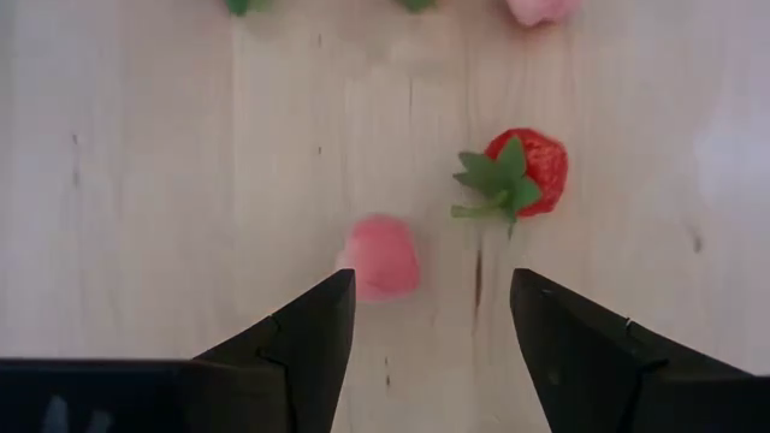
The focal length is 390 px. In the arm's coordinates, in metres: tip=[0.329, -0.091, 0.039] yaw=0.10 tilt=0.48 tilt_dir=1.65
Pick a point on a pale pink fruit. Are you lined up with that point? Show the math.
Pale pink fruit: at (378, 253)
Going straight down, the gripper lands at: (418, 285)
Offset right in the image ≈ -0.013 m
Offset up in the image ≈ 0.010 m
Image right, in the arm's axes = (cos(yaw), sin(yaw)) = (cos(0.10), sin(0.10)) = (0.995, 0.100)
Image up, in the arm's axes = (-sin(yaw), cos(yaw)) = (-0.100, 0.995)
Move = offset right · image right + offset up · image up = -0.013 · (0.995, 0.100) + 0.010 · (-0.100, 0.995) = (-0.014, 0.009) m
Target = tip + move = (0.329, -0.091) + (-0.014, 0.009) = (0.315, -0.082) m
Distance to move = √((-0.014)² + 0.009²) = 0.017 m
Lined up (within 0.02 m)? 0.017 < 0.02, so yes
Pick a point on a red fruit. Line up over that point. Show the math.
Red fruit: at (544, 149)
Going straight down, the gripper lands at: (418, 285)
Offset right in the image ≈ 0.042 m
Offset up in the image ≈ 0.044 m
Image right, in the arm's axes = (cos(yaw), sin(yaw)) = (cos(0.10), sin(0.10)) = (0.995, 0.100)
Image up, in the arm's axes = (-sin(yaw), cos(yaw)) = (-0.100, 0.995)
Move = offset right · image right + offset up · image up = 0.042 · (0.995, 0.100) + 0.044 · (-0.100, 0.995) = (0.037, 0.048) m
Target = tip + move = (0.329, -0.091) + (0.037, 0.048) = (0.366, -0.043) m
Distance to move = √(0.037² + 0.048²) = 0.061 m
Lined up to begin with (within 0.02 m)? 0.061 ≥ 0.02, so no
